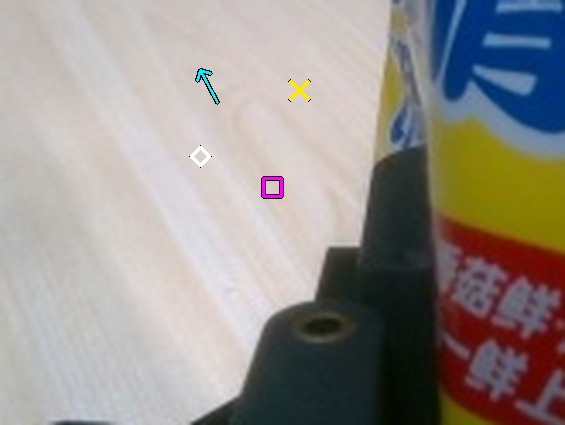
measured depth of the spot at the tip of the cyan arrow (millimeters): 362
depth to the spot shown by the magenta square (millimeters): 301
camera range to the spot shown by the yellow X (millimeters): 369
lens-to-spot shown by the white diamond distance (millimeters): 307
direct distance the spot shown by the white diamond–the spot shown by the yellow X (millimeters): 83
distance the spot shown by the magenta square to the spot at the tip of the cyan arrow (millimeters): 91
